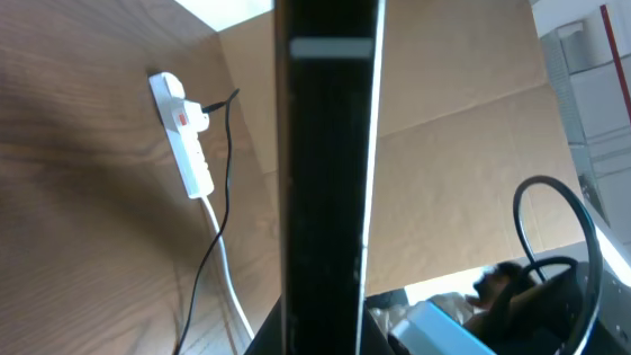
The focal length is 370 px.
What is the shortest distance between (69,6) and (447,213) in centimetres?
84.2

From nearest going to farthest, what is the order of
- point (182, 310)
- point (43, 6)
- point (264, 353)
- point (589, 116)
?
point (264, 353) → point (43, 6) → point (182, 310) → point (589, 116)

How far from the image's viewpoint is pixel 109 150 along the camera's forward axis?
44.3 centimetres

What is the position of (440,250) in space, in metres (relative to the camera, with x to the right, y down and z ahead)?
(0.320, 0.187, 0.929)

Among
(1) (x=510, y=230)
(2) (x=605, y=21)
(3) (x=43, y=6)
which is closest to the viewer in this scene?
(3) (x=43, y=6)

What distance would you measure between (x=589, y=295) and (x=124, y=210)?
449 millimetres

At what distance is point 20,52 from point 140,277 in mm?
264

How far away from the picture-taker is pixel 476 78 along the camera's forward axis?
0.87m

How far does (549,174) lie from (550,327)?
79.5cm

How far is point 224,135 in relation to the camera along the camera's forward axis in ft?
2.73

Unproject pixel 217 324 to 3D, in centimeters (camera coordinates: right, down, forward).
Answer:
(-15.1, 22.6, 56.2)

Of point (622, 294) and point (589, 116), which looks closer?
point (622, 294)

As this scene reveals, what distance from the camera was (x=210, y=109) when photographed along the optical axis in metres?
0.60

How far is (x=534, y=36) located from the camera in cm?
84.8

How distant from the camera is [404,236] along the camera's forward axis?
94.5 cm

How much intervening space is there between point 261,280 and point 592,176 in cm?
288.1

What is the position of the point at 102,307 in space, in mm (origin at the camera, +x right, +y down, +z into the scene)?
(-213, 130, 364)

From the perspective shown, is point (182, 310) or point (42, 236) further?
point (182, 310)

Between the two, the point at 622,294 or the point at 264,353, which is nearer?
the point at 264,353

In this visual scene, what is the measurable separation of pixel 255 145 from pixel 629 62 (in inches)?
105.40

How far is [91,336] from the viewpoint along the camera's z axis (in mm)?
341

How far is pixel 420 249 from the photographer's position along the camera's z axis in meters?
0.94

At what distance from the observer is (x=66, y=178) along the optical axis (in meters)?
0.37
